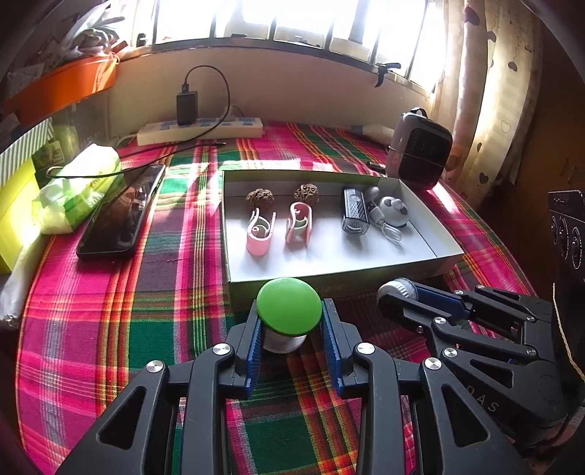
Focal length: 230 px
Input: Find the distance between pixel (400,299) and the camera.
Options: 21 centimeters | 33 centimeters | 13 centimeters
Output: 13 centimeters
Input: What's the camera depth reading for pixel (105,300)?
Options: 29 centimeters | 13 centimeters
Output: 13 centimeters
Input: More than 20 centimeters between the camera and pixel (475,296)?
Options: Yes | No
Output: No
Input: Report the depth value at pixel (418,246).
Options: 24 centimeters | 52 centimeters
Output: 24 centimeters
Input: Depth ordering question: pixel (138,144) in front of pixel (385,65) relative to the camera?
Options: No | Yes
Output: Yes
Input: Does pixel (470,248) sit beyond the 60 centimeters mark from the camera?
Options: No | Yes
Output: No
Input: I'd like to know the distance between pixel (400,299) and pixel (470,248).
Options: 26 centimeters | 16 centimeters | 71 centimeters | 43 centimeters
Output: 26 centimeters
Input: What is the Euclidean distance between pixel (105,300) and pixel (138,144)?
Options: 54 centimeters | 35 centimeters
Output: 35 centimeters
